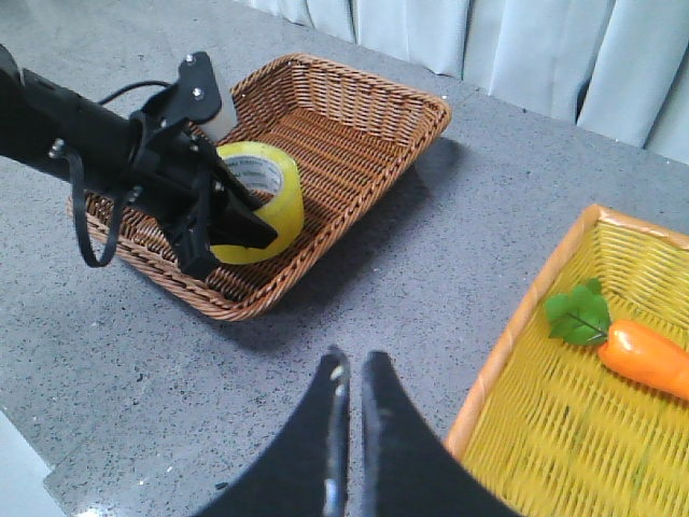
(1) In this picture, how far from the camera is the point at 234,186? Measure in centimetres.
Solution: 42.8 cm.
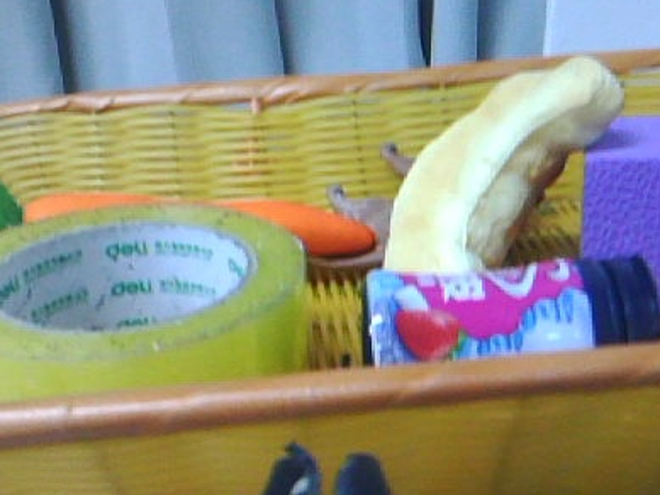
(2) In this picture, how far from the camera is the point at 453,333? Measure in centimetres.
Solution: 22.7 cm.
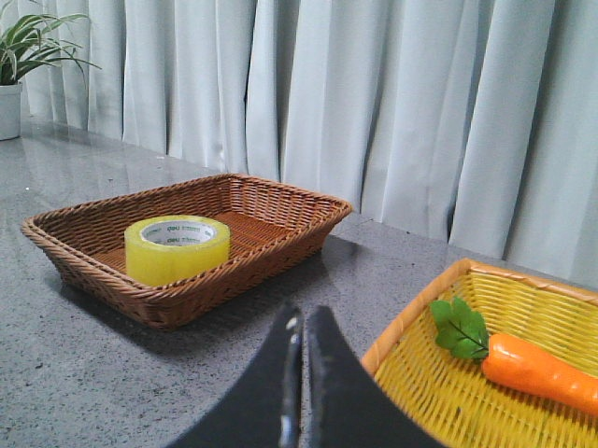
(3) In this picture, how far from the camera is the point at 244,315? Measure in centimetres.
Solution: 46.7 cm.
